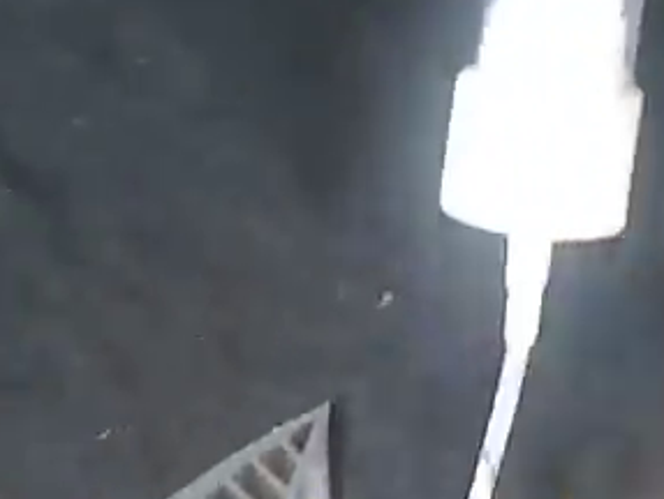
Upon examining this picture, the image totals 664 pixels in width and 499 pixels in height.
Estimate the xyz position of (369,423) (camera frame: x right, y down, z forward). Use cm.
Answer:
(0.6, 2.9, 17.2)

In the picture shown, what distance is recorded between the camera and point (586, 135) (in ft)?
0.43

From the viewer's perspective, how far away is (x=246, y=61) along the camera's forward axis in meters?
0.15

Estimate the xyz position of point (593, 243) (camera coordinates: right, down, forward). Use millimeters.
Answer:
(38, -1, 150)

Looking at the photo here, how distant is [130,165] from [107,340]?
0.03 m

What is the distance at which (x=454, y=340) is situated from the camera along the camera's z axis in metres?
0.16

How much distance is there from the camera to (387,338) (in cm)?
16.6

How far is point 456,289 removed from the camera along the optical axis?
15.9 cm

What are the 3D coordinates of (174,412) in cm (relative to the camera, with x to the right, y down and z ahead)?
(-2.7, 2.8, 18.3)

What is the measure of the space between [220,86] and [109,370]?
5.6 cm

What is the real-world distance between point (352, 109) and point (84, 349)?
0.07 m

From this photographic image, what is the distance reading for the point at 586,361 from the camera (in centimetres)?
15.7

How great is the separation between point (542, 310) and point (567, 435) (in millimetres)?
22

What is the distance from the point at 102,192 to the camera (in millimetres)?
171

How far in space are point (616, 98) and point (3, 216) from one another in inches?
4.00

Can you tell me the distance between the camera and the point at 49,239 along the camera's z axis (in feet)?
0.58

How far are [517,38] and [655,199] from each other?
0.03m

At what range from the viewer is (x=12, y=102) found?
16.9cm
